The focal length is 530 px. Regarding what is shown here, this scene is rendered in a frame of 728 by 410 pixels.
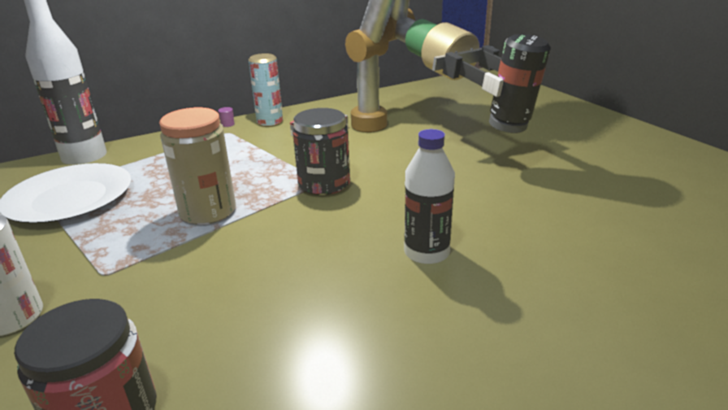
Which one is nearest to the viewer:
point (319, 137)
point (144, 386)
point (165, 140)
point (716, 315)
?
point (144, 386)

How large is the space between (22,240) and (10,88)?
56.0cm

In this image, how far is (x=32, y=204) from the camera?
80.7cm

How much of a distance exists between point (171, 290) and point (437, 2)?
120.3 cm

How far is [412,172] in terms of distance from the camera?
2.029 ft

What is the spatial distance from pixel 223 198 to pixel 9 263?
266 mm

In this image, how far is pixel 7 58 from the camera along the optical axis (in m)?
1.099

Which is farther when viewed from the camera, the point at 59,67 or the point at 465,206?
the point at 59,67

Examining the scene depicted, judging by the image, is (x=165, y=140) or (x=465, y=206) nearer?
(x=165, y=140)

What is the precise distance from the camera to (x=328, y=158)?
781 millimetres

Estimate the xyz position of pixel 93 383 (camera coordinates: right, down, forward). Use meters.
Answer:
(-0.207, 0.136, 0.409)

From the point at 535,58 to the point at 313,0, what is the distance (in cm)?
78.1

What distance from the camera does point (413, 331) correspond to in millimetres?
562

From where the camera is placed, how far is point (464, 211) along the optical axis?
0.770 m

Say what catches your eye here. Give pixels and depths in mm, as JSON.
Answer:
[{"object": "bottle", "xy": [429, 200], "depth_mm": 619}, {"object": "jar", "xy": [84, 359], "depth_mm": 402}, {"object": "plate", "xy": [64, 192], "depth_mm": 838}]

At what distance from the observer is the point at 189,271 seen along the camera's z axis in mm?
663

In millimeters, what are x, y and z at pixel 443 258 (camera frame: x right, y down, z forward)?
(99, 66, 667)

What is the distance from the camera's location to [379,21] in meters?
0.923
